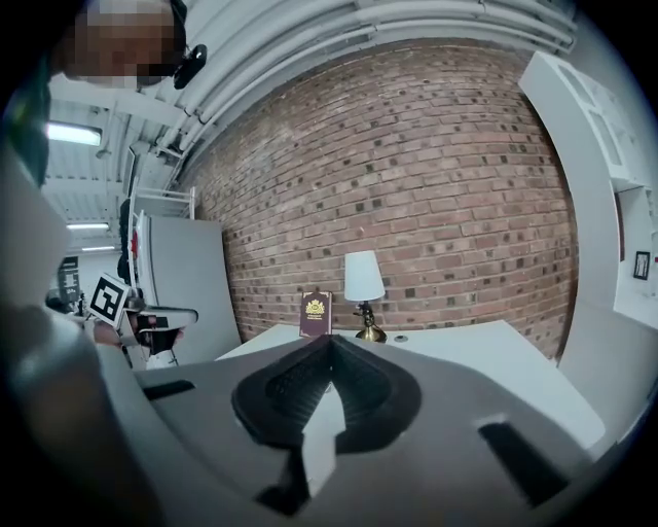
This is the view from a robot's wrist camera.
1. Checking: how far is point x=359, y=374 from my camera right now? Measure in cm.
Roughly 7.3 cm from the viewpoint.
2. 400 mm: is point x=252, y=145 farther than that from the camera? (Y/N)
Y
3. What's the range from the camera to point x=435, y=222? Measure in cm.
I'd estimate 56.7 cm.
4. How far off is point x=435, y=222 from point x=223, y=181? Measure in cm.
Just about 152.8 cm.
